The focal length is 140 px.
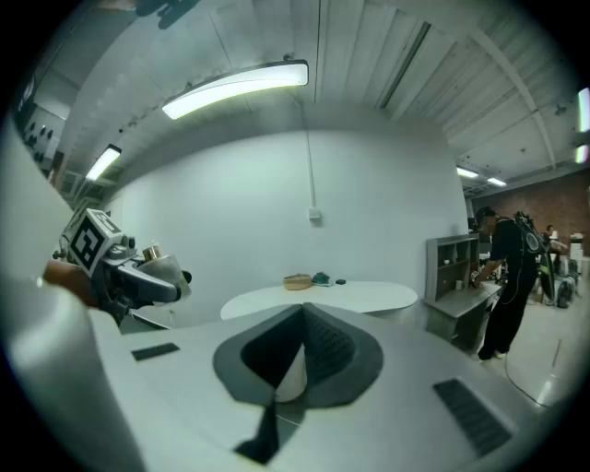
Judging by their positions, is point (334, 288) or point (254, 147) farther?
point (254, 147)

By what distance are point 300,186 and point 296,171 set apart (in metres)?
0.15

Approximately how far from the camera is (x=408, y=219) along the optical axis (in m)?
1.14

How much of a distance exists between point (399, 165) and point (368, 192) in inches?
20.35

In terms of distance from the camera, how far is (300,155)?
47.44 inches

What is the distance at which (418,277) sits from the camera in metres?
1.12

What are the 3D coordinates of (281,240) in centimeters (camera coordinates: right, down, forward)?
(-13.4, 5.0, 119.4)

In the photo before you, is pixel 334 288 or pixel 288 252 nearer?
pixel 334 288

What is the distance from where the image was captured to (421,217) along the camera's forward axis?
1.14m

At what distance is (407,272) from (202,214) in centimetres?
212.4

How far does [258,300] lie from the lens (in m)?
0.89

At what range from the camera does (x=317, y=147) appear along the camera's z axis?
3.932ft

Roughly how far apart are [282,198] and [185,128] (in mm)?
1761

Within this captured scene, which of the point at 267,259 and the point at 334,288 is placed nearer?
the point at 334,288

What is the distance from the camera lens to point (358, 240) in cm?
116.4

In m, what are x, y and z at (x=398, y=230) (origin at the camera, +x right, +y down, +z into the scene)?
(0.960, -0.033, 1.147)

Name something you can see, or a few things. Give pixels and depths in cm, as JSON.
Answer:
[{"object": "table", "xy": [368, 296], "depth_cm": 79.0}]

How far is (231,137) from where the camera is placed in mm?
1250
